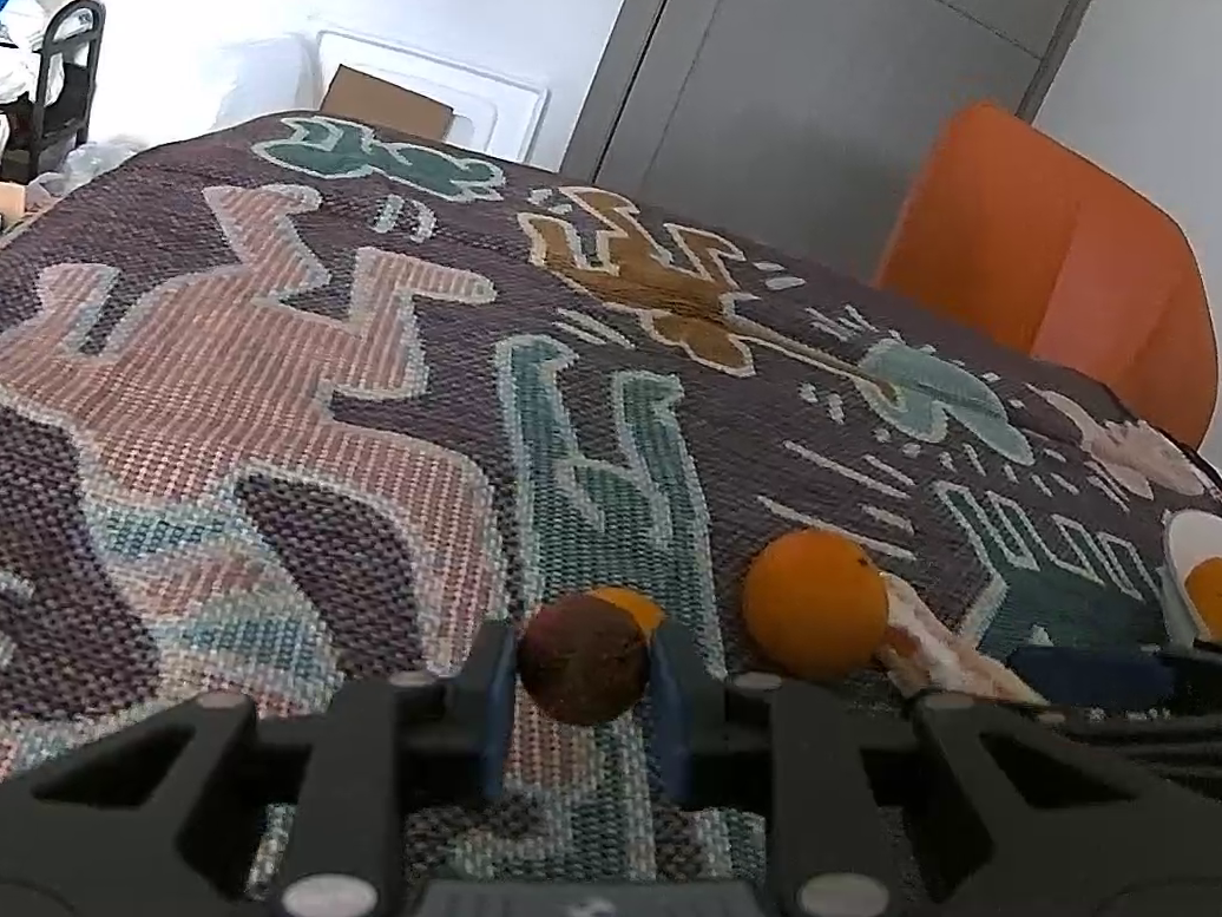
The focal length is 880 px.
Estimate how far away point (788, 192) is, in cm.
172.0
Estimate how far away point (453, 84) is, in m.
1.567
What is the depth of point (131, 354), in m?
0.232
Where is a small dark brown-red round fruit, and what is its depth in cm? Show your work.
Pixel: (583, 666)
Opposite edges: (582, 594), (582, 725)
Apparent span = 725 − 594 = 131 px
Actual span ≈ 2.2 cm
Distance from the camera = focal length × actual span / apparent span = 880 × 2.2 / 131 = 14.8 cm
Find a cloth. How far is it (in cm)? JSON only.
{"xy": [301, 399], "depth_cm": 24.6}
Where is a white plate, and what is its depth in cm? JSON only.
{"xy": [1191, 532], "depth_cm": 33.8}
